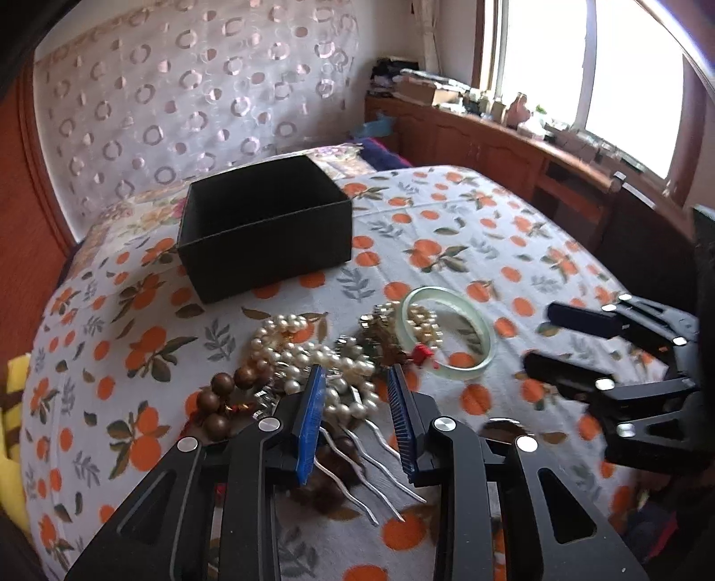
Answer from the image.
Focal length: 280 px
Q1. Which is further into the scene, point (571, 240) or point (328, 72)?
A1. Point (328, 72).

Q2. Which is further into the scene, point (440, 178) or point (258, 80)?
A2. Point (258, 80).

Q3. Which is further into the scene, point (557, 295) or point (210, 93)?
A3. Point (210, 93).

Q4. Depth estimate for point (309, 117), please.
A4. Close to 1.7 meters.

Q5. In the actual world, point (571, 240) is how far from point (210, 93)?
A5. Straight line: 2.0 meters.

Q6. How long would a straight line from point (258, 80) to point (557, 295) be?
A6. roughly 2.0 meters

